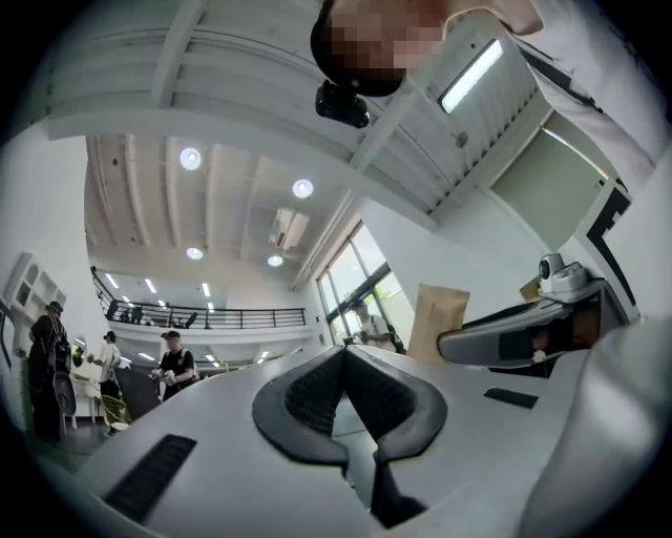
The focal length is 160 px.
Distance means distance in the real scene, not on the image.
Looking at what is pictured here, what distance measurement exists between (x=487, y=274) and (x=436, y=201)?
1.488 m

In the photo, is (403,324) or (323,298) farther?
(323,298)

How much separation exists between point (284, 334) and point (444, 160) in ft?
21.251

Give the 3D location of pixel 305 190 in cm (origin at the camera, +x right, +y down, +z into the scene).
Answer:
(-92.9, -205.9, 397.2)

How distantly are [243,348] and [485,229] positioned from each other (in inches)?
308.79

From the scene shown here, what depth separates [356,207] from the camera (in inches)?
174.82

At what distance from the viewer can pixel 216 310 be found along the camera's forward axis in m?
4.870

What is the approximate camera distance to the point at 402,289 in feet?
10.154

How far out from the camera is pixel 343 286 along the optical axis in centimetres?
508.2

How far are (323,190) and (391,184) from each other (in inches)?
126.26

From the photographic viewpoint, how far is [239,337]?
4.636 meters

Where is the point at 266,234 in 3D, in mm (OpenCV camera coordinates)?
(-2778, -1233, 5636)

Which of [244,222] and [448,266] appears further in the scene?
[244,222]

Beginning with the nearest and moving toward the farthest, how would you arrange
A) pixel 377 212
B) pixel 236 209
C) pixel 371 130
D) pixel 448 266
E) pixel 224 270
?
pixel 371 130 → pixel 448 266 → pixel 377 212 → pixel 236 209 → pixel 224 270

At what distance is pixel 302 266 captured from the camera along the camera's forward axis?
236.72 inches

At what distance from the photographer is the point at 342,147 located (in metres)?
1.427

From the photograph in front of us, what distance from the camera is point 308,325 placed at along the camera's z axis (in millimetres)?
6020

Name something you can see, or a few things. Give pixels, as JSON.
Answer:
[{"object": "brown paper bag", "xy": [438, 321]}]
